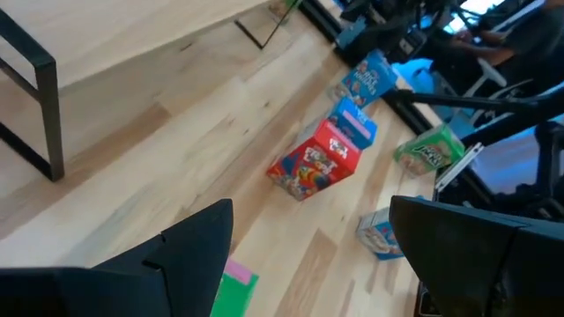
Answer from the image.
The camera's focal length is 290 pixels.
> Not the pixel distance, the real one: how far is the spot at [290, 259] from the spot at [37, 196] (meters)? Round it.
approximately 0.30 meters
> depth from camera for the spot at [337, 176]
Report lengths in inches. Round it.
approximately 15 inches
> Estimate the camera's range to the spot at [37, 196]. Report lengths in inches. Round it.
approximately 11 inches
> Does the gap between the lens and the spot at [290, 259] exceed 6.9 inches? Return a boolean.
true
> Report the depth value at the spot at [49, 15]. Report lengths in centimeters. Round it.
approximately 20 centimeters
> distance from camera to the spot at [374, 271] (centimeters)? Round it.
approximately 48 centimeters
